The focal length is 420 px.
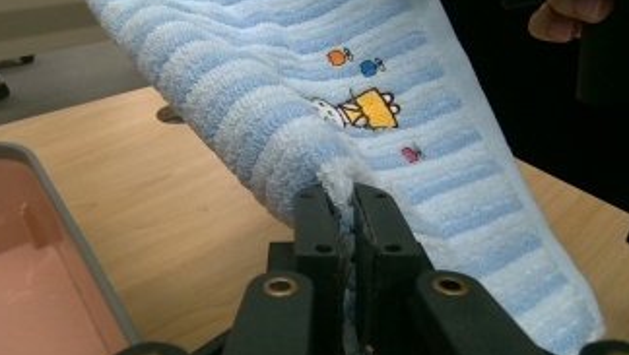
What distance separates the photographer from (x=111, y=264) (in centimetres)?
30.7

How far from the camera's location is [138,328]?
26.7 centimetres

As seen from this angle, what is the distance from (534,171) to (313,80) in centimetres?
34.4

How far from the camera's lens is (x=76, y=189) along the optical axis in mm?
370

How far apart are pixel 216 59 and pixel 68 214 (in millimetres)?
141

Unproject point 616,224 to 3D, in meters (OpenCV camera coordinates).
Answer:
(0.275, 0.043, 0.393)

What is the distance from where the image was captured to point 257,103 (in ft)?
0.406

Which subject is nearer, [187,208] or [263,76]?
[263,76]

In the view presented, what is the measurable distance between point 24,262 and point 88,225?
0.054 m

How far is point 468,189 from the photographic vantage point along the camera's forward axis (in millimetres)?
187

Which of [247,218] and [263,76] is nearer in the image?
[263,76]

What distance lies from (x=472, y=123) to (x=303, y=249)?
0.474ft

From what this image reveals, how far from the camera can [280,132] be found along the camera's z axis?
0.381 ft

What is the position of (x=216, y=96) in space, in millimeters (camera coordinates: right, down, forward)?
(-30, -25, 130)

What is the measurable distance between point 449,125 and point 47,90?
6.285ft

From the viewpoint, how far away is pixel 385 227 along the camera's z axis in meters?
0.086

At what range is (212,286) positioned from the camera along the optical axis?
300 mm

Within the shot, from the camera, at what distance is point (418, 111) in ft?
0.649

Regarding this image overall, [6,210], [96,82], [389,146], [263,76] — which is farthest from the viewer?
[96,82]

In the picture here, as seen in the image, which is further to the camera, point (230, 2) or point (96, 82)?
point (96, 82)

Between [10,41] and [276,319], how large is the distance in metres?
1.496

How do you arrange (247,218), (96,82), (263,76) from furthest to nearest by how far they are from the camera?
1. (96,82)
2. (247,218)
3. (263,76)

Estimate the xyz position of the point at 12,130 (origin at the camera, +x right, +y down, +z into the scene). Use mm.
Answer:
(-323, -50, 436)
